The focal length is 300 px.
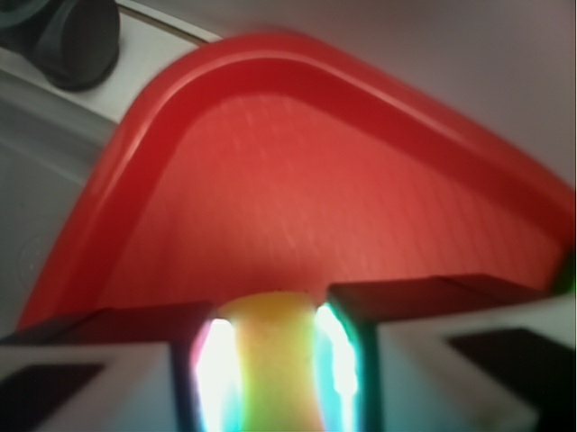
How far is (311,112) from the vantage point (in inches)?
4.81

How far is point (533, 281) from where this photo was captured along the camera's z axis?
122mm

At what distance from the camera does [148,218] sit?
0.12 metres

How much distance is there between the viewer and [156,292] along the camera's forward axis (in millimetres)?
114
